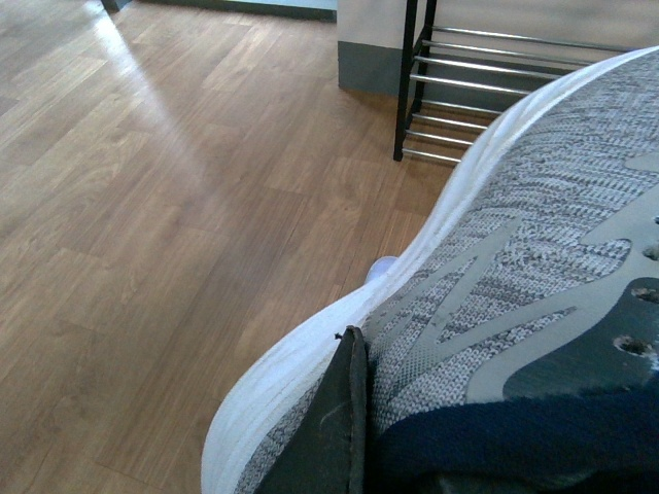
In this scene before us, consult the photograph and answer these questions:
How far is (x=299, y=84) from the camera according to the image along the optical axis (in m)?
1.17

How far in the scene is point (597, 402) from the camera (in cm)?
6.0

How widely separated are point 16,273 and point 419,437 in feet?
3.32

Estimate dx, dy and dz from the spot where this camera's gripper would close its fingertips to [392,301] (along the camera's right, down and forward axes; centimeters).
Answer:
(0.8, -0.9, 0.5)

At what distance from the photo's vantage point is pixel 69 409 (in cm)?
66.6

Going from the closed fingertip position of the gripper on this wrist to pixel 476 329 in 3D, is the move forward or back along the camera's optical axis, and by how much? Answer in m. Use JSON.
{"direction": "back", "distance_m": 0.025}

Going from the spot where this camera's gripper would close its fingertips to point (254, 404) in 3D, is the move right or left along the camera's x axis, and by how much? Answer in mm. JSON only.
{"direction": "left", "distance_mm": 31}

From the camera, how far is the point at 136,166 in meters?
1.01

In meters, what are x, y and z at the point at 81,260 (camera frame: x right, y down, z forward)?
(-0.511, 0.019, 0.844)

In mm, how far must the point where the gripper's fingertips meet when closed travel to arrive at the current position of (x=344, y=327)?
31

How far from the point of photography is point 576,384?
0.06m

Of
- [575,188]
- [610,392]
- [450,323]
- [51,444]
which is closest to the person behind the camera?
[610,392]

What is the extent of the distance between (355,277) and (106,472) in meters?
0.50

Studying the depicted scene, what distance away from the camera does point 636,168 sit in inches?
3.99

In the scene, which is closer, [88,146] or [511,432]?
[511,432]

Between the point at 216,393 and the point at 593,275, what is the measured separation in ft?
2.21

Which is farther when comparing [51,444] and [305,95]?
[305,95]

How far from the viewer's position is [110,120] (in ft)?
3.74

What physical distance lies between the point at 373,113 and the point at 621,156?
3.330ft

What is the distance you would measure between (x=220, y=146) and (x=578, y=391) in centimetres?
105.5

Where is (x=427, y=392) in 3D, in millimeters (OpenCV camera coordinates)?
(17, 25, 72)

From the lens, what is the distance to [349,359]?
8.1 centimetres

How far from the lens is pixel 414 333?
8.5 centimetres

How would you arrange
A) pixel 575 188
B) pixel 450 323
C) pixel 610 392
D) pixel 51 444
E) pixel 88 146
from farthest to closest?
pixel 88 146 → pixel 51 444 → pixel 575 188 → pixel 450 323 → pixel 610 392

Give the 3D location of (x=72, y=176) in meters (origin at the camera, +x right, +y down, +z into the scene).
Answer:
(-0.637, -0.187, 1.012)

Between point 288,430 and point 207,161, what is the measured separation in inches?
38.51

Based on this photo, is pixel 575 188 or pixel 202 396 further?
pixel 202 396
